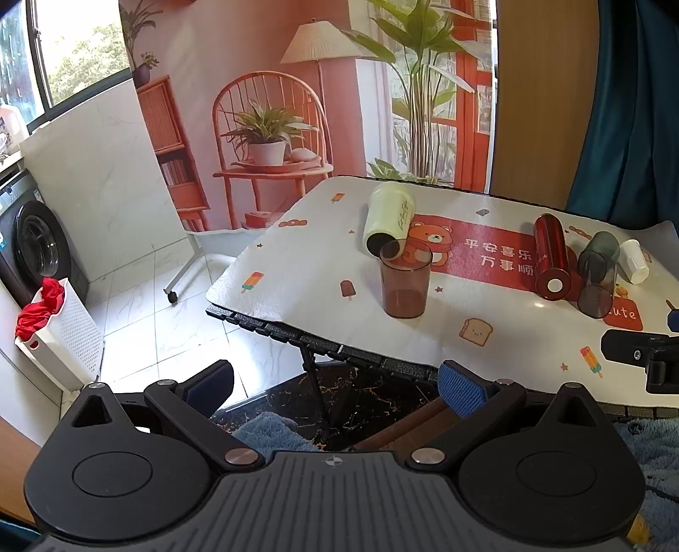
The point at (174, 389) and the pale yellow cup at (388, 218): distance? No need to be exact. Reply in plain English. I get 451 mm.
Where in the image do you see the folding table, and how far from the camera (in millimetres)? (296, 271), 531 mm
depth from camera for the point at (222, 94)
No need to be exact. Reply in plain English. Approximately 847 mm.
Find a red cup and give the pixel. (551, 257)
